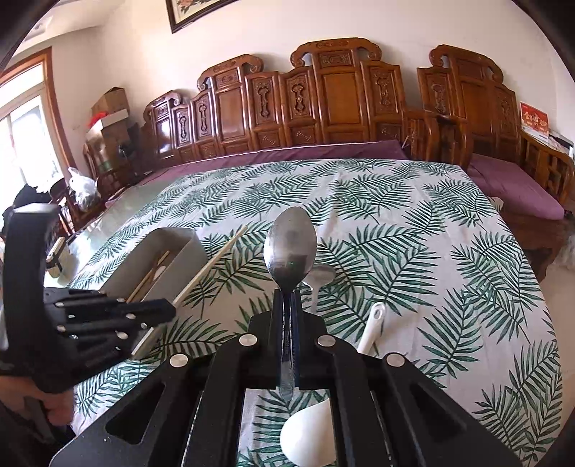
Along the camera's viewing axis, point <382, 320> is 20.3 cm out.
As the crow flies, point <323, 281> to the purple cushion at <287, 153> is 95.7 cm.
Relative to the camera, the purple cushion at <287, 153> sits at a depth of 107.1 cm.
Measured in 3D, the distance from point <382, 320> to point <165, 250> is 36.5 cm.
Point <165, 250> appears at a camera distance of 36.5 cm.
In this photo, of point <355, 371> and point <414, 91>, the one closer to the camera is point <355, 371>.
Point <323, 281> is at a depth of 25.9 cm.
